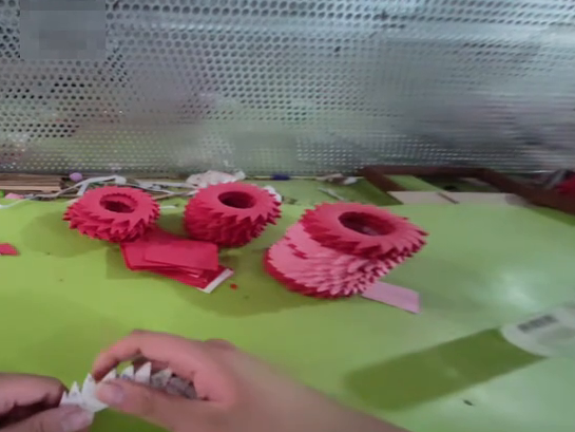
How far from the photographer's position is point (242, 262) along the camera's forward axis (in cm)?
41.0

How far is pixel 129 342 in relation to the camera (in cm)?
17.1

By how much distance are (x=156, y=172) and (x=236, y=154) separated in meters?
0.342

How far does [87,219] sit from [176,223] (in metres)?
0.130

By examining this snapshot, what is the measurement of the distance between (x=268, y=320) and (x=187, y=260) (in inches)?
4.10

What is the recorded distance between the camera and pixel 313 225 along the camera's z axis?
0.364 metres

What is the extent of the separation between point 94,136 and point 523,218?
71.2 centimetres

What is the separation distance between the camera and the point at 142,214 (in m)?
0.352

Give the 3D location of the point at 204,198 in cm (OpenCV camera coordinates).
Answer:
(-8.1, -3.0, 40.1)

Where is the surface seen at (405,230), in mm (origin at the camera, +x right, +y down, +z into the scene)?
(91, 19, 394)

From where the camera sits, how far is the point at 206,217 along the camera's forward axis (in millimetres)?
390

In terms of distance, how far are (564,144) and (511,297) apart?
0.858 metres

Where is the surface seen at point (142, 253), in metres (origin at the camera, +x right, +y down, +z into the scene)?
(-0.131, 0.047, 0.337)

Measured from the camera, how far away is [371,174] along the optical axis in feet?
2.351

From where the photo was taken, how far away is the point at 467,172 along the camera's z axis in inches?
33.44

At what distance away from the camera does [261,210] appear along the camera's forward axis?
1.330 ft

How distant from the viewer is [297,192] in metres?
0.648
